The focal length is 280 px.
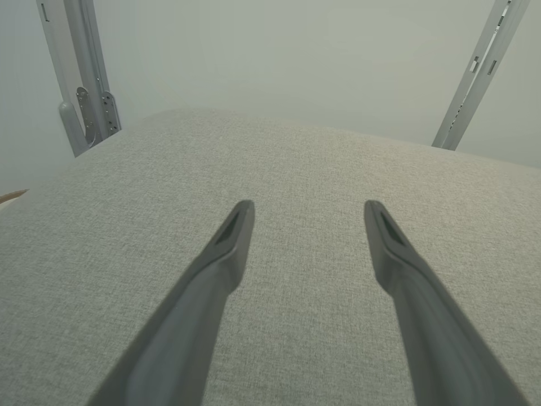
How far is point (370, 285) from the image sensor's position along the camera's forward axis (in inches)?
8.27

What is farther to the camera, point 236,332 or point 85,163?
point 85,163

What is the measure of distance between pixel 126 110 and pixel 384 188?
33.38 inches

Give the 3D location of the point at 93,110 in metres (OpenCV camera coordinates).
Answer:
(-0.531, -0.280, 0.859)

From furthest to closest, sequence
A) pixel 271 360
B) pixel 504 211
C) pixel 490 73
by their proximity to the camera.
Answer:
pixel 490 73 → pixel 504 211 → pixel 271 360

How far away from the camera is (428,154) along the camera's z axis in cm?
41.2

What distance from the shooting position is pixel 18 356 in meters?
0.16

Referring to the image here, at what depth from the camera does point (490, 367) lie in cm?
4.9

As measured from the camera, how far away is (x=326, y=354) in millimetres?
175

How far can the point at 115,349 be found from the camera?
0.17m

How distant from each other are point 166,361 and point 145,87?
0.91m

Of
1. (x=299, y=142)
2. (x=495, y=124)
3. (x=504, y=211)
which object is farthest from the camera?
(x=495, y=124)

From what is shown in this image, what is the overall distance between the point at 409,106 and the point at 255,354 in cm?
75.1

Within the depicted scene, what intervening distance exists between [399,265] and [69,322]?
0.20m

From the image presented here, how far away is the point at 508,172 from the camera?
389mm

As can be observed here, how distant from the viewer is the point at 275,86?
0.74 metres

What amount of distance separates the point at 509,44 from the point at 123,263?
88.1cm

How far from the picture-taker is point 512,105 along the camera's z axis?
646 mm

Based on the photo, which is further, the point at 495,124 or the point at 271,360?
the point at 495,124

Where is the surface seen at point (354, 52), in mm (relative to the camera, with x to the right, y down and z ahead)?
(211, -379, 656)

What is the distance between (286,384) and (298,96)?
2.340 ft

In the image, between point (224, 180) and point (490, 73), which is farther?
point (490, 73)

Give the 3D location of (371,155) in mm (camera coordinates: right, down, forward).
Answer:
(145, -68, 378)
